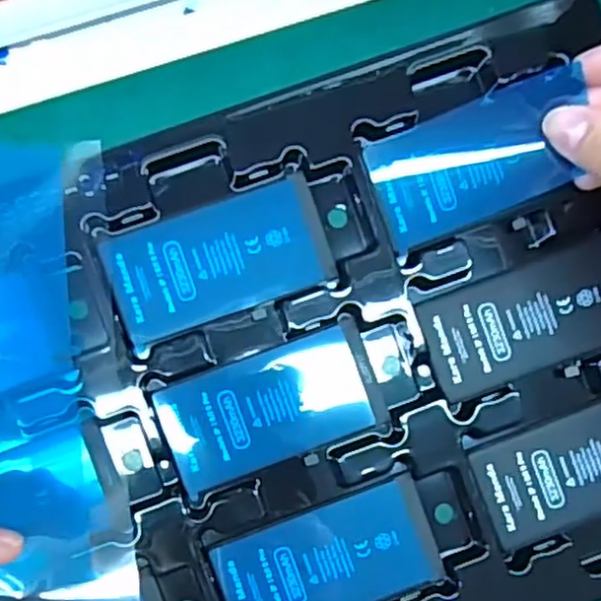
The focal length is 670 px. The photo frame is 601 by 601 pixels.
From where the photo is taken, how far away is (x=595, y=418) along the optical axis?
27.5 cm

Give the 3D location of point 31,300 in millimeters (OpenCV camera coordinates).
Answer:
(-103, 1, 252)

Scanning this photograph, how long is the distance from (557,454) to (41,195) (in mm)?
224

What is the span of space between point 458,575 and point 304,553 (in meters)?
0.06

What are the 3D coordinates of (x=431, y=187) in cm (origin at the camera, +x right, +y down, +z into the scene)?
(5.0, -4.2, 28.2)

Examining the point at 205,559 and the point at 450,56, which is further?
the point at 450,56

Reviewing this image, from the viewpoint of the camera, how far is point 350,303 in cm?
26.5

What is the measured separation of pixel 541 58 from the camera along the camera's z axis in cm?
28.7

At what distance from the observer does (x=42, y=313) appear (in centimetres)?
25.2

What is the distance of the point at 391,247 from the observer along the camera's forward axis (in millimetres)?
274

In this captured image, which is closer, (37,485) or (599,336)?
(37,485)

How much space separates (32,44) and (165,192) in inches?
3.25

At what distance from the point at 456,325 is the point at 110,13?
18.6cm

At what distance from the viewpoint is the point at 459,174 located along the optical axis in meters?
0.28

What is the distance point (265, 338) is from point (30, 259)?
0.09 meters

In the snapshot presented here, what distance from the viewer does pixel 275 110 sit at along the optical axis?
277 mm

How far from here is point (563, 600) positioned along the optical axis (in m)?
0.25

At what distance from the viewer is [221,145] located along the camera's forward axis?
0.876 ft

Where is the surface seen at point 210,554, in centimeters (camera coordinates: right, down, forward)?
(-3.5, 9.8, 24.5)

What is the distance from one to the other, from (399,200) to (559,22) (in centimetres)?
9.1

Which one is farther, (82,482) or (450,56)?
(450,56)
